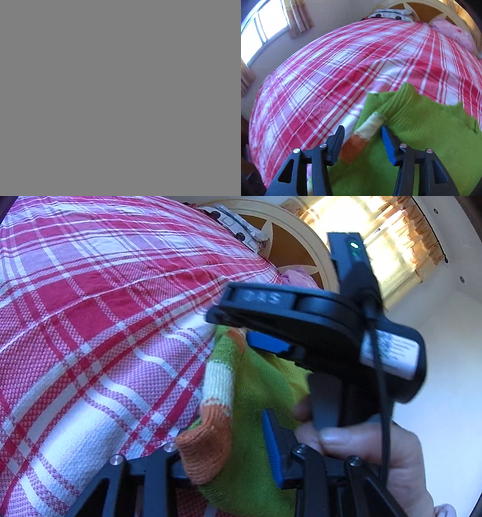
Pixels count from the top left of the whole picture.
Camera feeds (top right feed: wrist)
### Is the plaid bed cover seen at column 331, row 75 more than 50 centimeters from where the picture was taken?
No.

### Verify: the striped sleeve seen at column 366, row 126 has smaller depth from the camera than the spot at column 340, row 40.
Yes.

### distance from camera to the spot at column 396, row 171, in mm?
From the lens, the spot at column 396, row 171 is about 83 millimeters away.

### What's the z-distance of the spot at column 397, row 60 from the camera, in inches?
The spot at column 397, row 60 lies at roughly 8.1 inches from the camera.

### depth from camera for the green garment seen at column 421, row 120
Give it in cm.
Looking through the camera, the green garment seen at column 421, row 120 is about 11.1 centimeters away.

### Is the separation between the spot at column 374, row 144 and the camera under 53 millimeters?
No.

